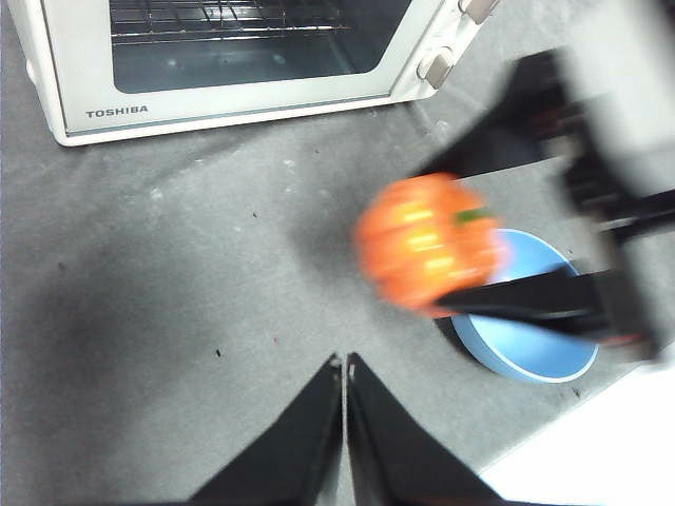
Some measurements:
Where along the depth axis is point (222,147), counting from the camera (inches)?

16.8 inches

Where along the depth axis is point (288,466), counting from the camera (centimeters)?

7.4 centimeters

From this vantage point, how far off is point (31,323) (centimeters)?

31.0 centimeters

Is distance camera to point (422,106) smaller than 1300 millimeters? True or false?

true

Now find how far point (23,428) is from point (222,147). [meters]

0.257 meters

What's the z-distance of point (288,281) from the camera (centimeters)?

38.9 centimeters

